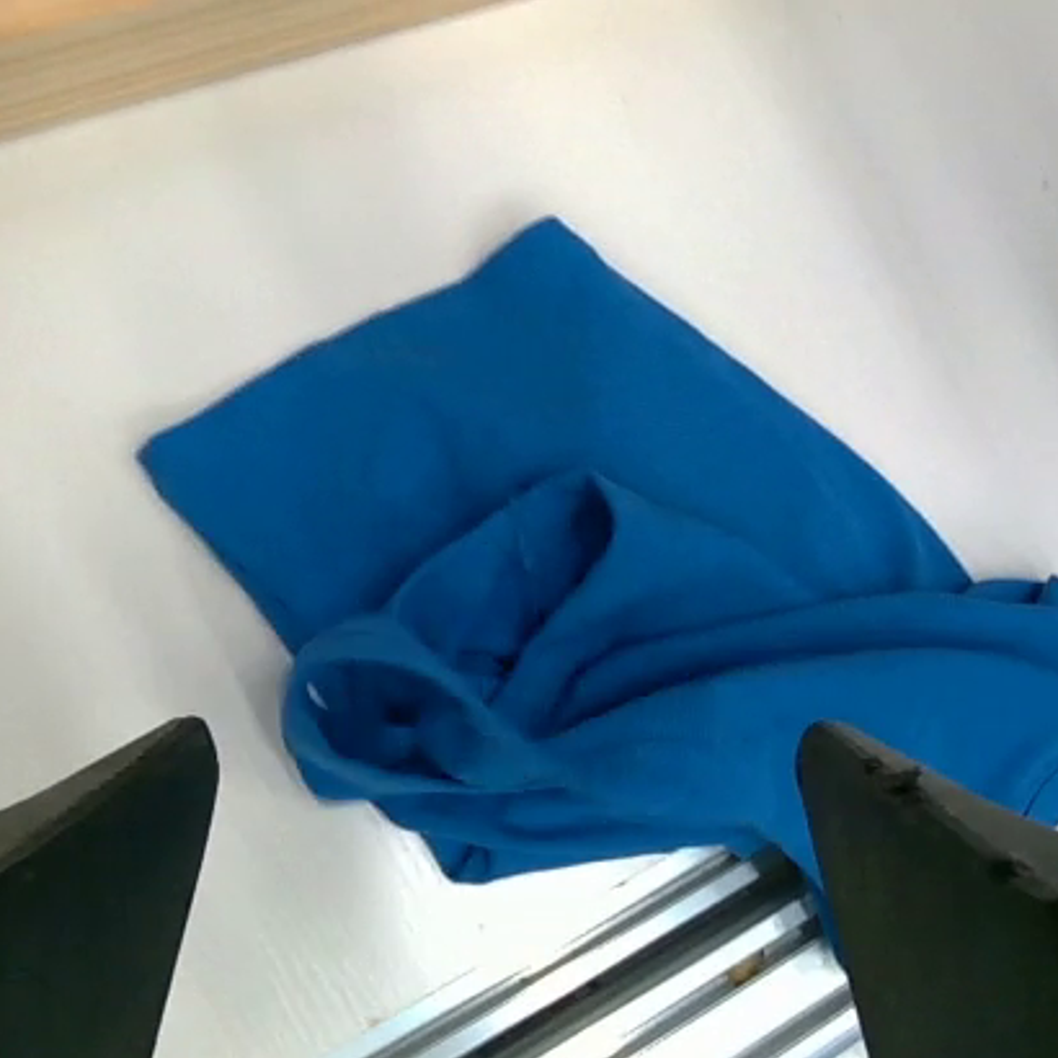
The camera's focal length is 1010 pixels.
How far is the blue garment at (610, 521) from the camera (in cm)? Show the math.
Real size ~ 25.0 cm
Opposite edges: (475, 273), (793, 857)
Size in the image = sqrt((793 - 475)**2 + (857 - 273)**2) = 665 px
Distance = focal length * real size / size in the image = 1010 * 25.0 / 665 = 38.0 cm
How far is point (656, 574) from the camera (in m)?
0.355
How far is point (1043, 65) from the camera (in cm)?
48.6
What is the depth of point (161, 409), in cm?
36.0
